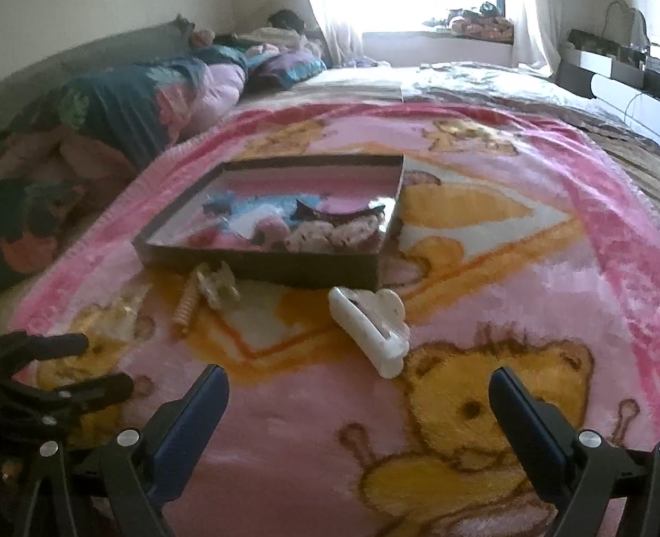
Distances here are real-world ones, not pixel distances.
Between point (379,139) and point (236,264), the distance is 40.6 centimetres.
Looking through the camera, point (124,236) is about 45.9 centimetres away.
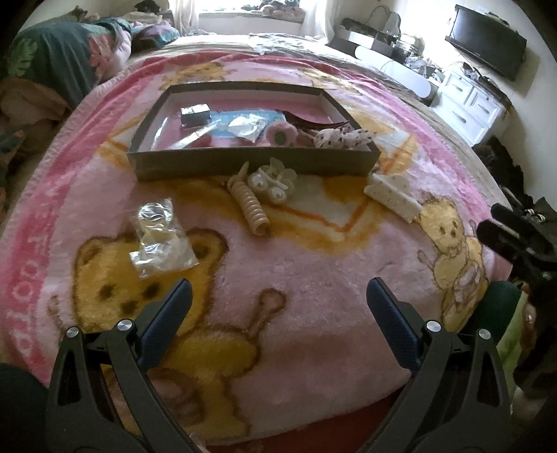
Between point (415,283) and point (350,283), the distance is 8.2 centimetres.
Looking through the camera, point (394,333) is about 7.4 centimetres away.
